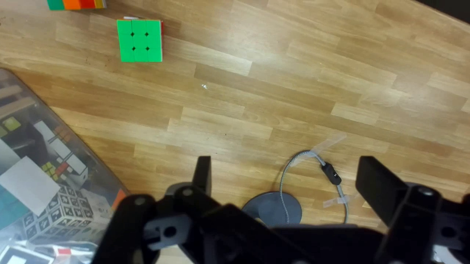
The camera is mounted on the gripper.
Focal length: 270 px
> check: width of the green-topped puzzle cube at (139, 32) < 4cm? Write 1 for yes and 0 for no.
0
